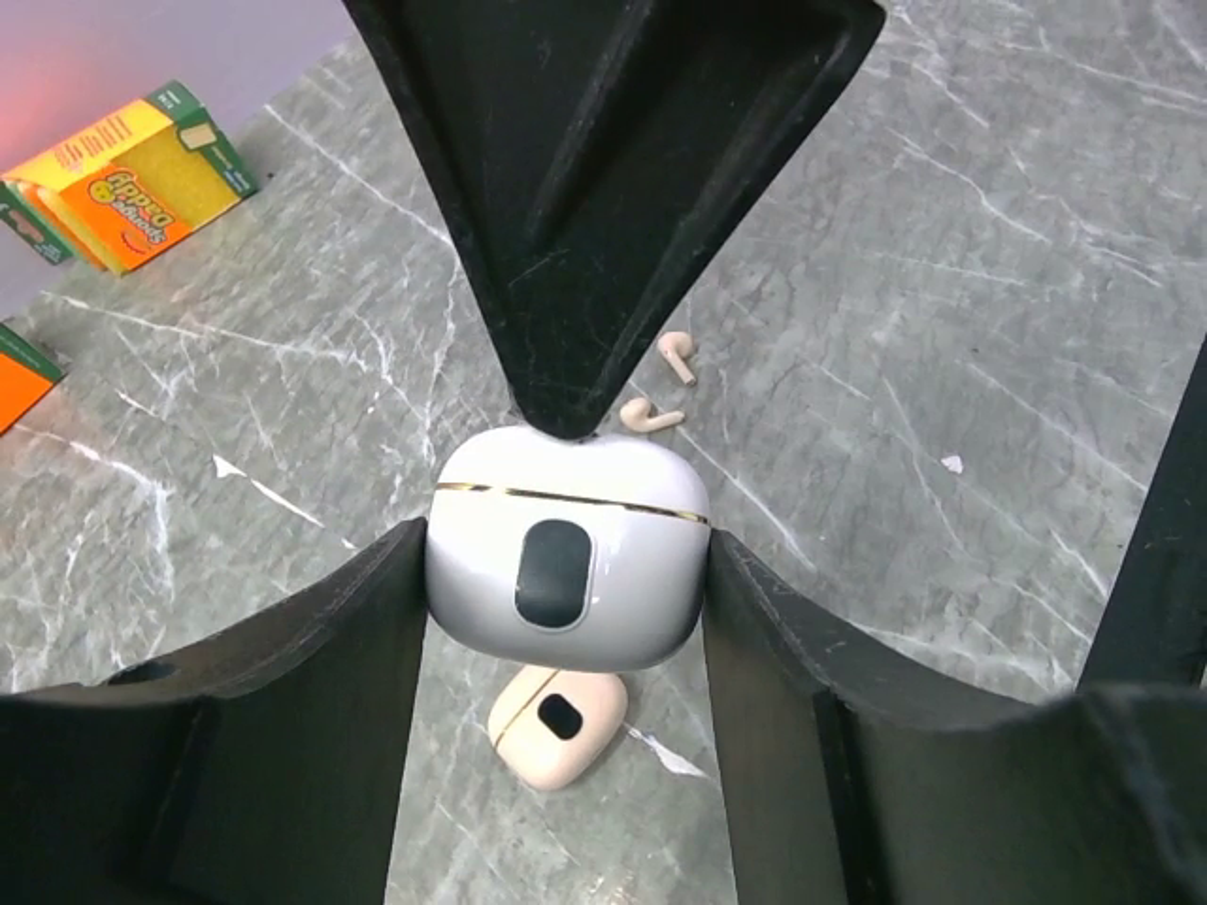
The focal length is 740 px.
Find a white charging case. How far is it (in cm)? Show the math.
Pixel: (564, 566)
Edge pixels: (426, 536), (704, 563)
Span in pixels = √((704 − 426)² + (563 − 536)²) = 279 px
Real span ≈ 5.1 cm
Depth = focal length × real span / span in pixels = 740 × 5.1 / 279 = 13.5 cm
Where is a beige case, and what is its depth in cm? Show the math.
Pixel: (555, 723)
Edge pixels: (517, 674), (598, 755)
Span in pixels = √((598 − 517)² + (755 − 674)²) = 115 px
Real span ≈ 4.5 cm
Depth = focal length × real span / span in pixels = 740 × 4.5 / 115 = 29.0 cm
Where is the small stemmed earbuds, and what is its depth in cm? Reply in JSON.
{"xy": [636, 415], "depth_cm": 36.8}
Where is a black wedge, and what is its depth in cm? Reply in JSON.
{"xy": [587, 189], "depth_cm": 10.7}
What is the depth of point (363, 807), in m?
0.103
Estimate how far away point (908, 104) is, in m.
0.468
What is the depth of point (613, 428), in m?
0.378
